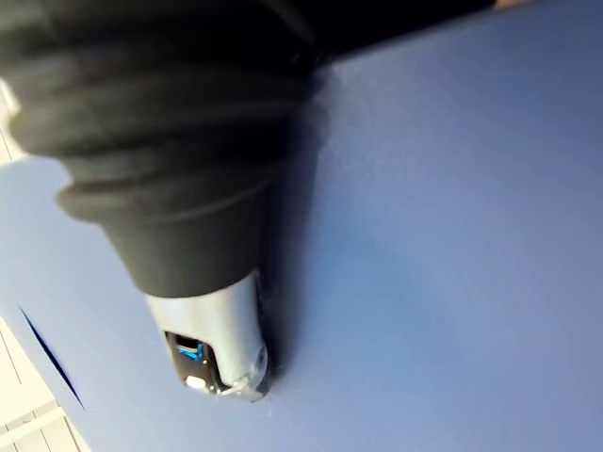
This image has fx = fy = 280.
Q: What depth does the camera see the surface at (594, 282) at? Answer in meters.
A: approximately 0.065 m
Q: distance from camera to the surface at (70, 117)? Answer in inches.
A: approximately 2.4 in
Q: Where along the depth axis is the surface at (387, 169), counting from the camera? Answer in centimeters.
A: approximately 8.5 cm
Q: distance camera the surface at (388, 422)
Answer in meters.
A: approximately 0.125 m
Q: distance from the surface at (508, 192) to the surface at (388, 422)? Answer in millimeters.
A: approximately 109 mm
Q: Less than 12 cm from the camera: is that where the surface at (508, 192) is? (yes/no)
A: yes
